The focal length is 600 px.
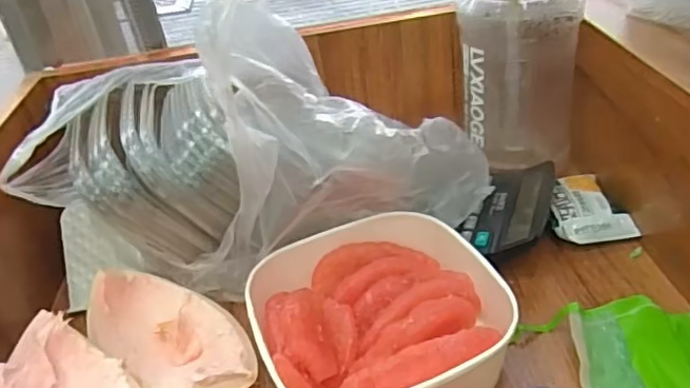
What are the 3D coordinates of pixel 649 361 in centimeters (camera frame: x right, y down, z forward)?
(19.3, 10.6, 38.2)

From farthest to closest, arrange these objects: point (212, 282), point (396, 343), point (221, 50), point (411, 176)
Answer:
point (212, 282) > point (411, 176) > point (396, 343) > point (221, 50)

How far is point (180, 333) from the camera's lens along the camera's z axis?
44.9 cm

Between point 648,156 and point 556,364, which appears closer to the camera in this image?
point 556,364

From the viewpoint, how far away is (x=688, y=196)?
423 mm

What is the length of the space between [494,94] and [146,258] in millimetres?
331

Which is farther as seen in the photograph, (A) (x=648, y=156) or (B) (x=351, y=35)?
(B) (x=351, y=35)

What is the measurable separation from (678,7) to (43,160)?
537 millimetres

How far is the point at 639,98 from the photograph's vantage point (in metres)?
0.46

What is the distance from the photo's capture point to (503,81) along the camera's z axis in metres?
0.54

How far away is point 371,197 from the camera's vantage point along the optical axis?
464 mm

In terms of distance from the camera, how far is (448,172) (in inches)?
18.53

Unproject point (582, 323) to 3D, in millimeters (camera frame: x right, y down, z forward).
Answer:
(164, 89, 416)

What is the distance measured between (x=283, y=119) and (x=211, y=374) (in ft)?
0.56

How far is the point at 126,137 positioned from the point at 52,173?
101 mm

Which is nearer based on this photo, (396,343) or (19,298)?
(396,343)

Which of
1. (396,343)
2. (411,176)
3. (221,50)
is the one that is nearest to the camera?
(221,50)

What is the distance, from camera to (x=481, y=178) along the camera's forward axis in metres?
0.52

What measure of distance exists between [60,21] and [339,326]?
0.46m

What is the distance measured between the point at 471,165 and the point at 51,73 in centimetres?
40.7

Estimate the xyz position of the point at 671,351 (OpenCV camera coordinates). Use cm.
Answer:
(21.0, 10.1, 38.6)

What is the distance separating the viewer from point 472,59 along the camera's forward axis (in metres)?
0.53

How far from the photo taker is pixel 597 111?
0.54 m
